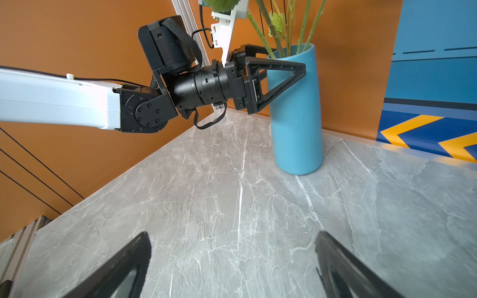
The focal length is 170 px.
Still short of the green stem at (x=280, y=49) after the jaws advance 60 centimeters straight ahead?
Nope
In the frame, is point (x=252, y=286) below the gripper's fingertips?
Yep.
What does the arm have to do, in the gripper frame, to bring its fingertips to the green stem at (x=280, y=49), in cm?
Move the gripper 8.5 centimeters right, 9.4 centimeters up and 25.9 centimeters forward.
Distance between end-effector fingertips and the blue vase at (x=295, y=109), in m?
roughly 0.232 meters
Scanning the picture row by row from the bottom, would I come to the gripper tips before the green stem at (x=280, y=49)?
Yep.
